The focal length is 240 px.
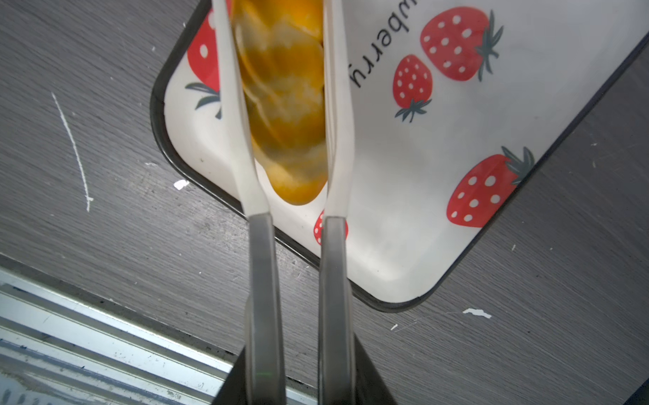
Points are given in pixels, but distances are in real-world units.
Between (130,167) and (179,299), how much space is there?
0.111 meters

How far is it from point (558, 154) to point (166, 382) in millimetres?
413

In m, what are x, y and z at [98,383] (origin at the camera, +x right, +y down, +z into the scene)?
(-0.207, 0.155, 0.197)

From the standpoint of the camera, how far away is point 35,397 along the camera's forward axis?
0.188 metres

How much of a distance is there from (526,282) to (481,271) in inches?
2.20

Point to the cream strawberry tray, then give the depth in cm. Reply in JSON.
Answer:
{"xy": [402, 196], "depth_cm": 21.0}

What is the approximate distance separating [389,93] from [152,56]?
171 mm

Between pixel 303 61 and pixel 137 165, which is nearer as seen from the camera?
pixel 303 61

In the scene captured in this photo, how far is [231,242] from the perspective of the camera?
7.66 inches

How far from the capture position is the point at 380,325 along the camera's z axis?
24.3 centimetres

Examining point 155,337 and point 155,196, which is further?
point 155,337

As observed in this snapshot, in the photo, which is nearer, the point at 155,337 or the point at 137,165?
the point at 137,165

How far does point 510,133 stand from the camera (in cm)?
21.6

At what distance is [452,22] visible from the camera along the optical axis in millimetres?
185

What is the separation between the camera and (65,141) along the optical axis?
0.155 m

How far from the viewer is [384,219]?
8.34 inches

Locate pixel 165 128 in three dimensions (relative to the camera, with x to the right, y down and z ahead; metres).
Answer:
(-0.108, -0.047, 0.152)

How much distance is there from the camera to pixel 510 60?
20.1 cm
